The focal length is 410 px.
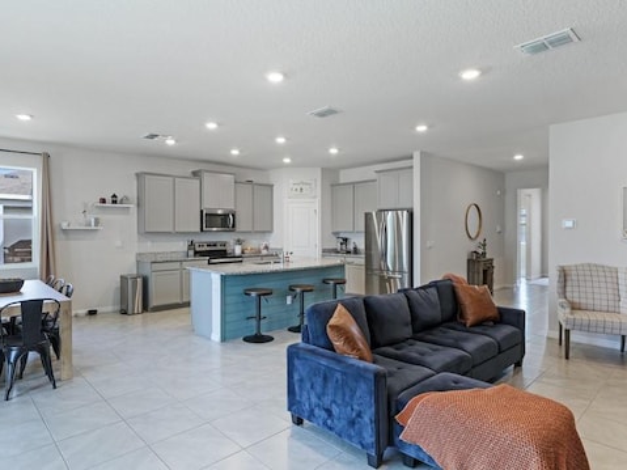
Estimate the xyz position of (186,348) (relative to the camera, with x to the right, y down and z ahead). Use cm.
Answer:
(-149, 133, 468)

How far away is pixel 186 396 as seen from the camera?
11.0ft

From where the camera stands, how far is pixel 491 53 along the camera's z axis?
3.18 meters

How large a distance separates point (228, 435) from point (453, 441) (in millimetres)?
1497

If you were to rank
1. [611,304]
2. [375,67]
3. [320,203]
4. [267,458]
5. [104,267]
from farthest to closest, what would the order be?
[320,203] → [104,267] → [611,304] → [375,67] → [267,458]

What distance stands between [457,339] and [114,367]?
3.30m

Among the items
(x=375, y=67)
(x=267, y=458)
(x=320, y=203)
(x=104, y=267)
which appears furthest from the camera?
(x=320, y=203)

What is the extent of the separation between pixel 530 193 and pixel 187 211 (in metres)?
9.02

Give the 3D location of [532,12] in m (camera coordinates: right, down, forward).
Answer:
(1.32, -1.35, 2.60)

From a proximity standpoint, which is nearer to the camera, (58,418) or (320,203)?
(58,418)

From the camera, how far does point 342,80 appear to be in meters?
3.67

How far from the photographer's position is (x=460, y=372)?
3216 mm

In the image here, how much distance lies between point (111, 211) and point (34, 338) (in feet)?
12.5

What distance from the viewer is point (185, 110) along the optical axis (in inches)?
176

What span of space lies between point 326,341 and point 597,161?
13.8 ft

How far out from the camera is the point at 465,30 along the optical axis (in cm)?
280

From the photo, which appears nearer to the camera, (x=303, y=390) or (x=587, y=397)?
(x=303, y=390)

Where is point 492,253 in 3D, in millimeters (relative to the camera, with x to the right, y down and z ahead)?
(3907, 403, 9329)

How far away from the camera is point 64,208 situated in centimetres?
623

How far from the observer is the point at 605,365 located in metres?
4.39

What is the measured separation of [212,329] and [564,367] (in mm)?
3865

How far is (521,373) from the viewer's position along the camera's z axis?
4.09m

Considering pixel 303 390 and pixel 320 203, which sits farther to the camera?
pixel 320 203
